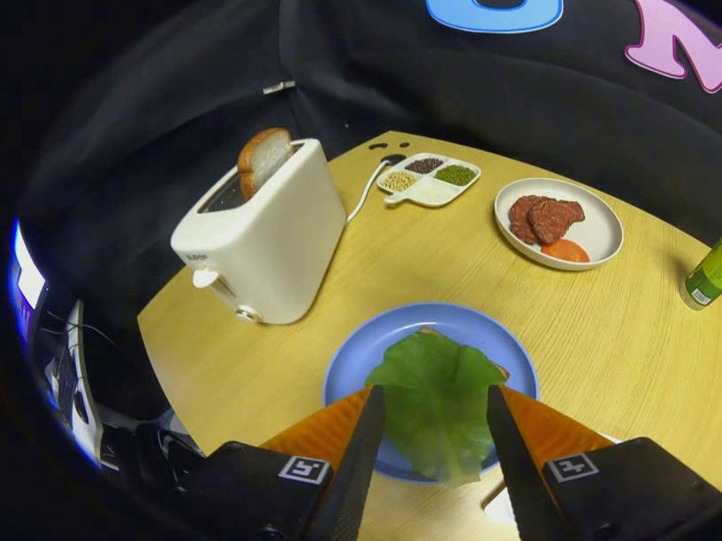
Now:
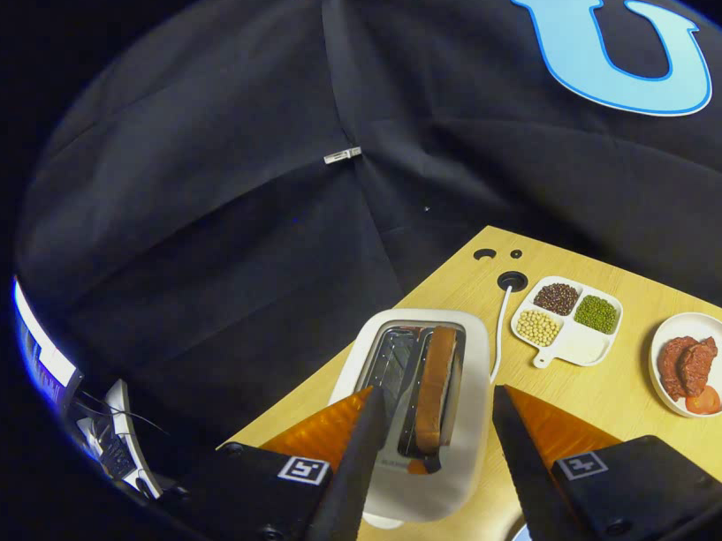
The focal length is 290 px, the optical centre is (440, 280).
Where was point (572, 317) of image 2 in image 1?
[430, 175]
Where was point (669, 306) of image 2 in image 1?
[537, 180]
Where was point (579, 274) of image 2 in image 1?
[450, 153]
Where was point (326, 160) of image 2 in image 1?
[265, 91]
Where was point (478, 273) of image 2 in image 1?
[368, 156]
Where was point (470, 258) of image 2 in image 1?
[366, 149]
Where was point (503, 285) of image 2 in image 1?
[383, 161]
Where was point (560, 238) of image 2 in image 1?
[448, 136]
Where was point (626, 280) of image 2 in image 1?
[498, 161]
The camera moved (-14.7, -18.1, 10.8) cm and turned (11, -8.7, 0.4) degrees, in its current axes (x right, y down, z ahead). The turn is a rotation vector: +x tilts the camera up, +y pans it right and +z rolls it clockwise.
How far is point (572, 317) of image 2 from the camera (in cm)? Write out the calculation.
In image 1: (430, 175)
Lens distortion: too large to triangulate
Depth ≈ 41.4 cm
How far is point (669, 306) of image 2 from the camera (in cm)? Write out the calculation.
In image 1: (537, 180)
Lens distortion: too large to triangulate
Depth ≈ 40.0 cm
